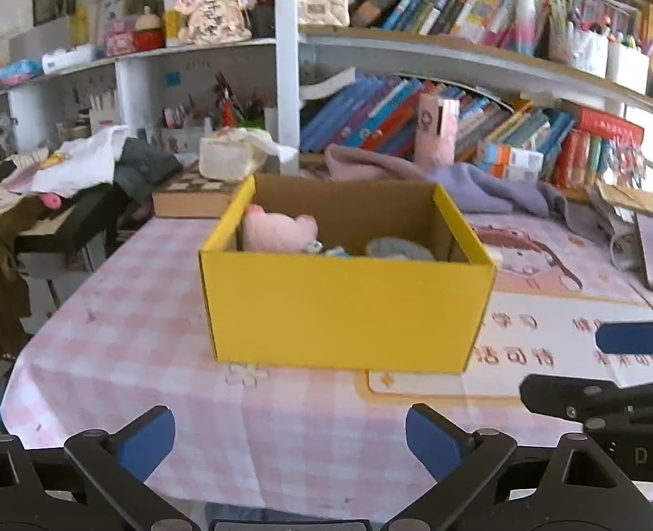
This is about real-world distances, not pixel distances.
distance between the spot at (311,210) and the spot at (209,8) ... 0.52 meters.
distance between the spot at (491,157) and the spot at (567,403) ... 0.76 meters.
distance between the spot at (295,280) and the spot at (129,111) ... 0.83 meters.
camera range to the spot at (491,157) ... 0.80 meters.
